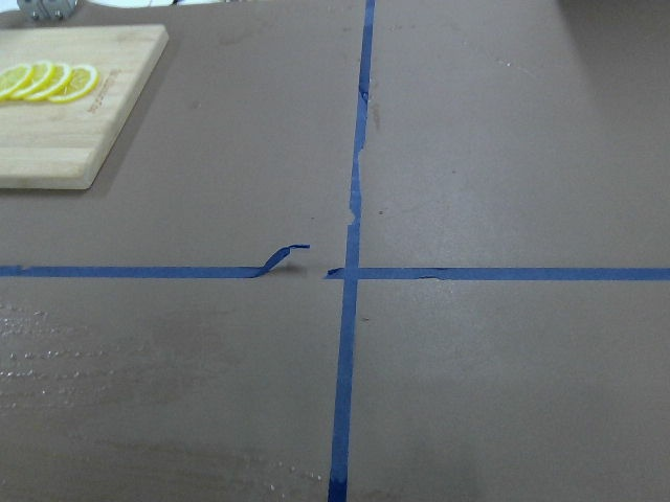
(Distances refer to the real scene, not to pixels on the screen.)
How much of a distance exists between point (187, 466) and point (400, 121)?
0.332 meters

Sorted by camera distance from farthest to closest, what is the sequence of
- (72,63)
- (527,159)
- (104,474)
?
(72,63) → (527,159) → (104,474)

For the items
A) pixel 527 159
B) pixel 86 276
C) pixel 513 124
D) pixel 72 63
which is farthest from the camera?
pixel 72 63

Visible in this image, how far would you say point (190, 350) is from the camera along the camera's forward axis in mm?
331

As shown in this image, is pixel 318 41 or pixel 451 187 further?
pixel 318 41

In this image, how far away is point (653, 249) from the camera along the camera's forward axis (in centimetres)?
34.6

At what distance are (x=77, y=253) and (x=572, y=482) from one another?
1.252ft

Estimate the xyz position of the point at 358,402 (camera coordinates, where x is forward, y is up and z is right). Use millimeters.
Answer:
(301, -95, 14)

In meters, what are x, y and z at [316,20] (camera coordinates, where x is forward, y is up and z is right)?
(0.565, 0.268, -0.023)

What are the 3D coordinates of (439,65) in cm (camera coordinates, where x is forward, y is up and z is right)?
(49.5, 18.8, 10.5)

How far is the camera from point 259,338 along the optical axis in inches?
13.08

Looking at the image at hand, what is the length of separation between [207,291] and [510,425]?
0.732ft

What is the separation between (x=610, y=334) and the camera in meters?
0.312

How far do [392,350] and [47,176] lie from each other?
0.335 m

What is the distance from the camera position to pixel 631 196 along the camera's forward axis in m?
0.376

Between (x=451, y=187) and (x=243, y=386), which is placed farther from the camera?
(x=451, y=187)

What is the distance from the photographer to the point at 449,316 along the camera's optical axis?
0.330 m

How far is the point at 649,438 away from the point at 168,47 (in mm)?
580

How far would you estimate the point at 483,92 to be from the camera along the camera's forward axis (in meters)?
0.464

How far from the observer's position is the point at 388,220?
0.383 meters

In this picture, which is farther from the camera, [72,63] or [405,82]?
[72,63]

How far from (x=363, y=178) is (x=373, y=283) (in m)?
0.106

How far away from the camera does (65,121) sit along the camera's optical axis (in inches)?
18.28
